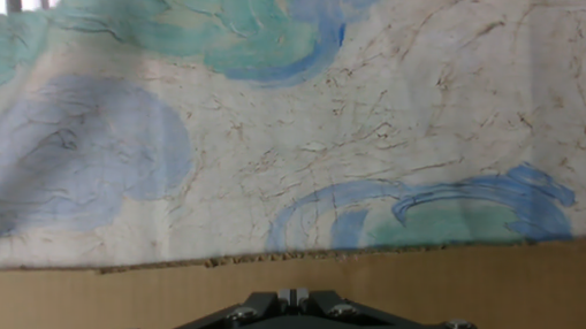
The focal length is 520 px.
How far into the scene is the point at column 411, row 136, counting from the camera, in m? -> Approximately 0.334 metres.
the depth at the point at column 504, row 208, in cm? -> Approximately 33.4 centimetres.
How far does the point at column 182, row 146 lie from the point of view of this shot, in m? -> Approximately 0.342 metres.
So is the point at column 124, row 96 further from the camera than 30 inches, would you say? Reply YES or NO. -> NO.
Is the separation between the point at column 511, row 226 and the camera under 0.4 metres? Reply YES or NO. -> YES.
